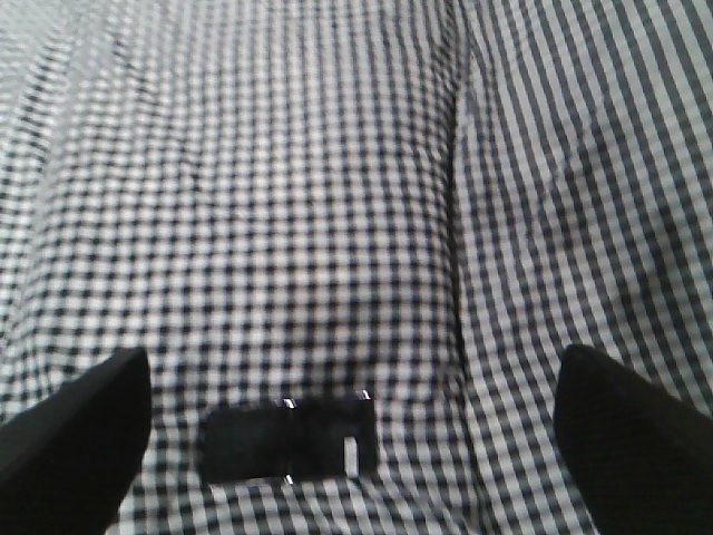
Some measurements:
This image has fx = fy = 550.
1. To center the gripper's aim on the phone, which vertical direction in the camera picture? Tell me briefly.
Go down to aim at the phone.
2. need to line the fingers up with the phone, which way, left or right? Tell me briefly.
Left, as far as I can tell.
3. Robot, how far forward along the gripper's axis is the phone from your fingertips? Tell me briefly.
Close to 31.6 cm.
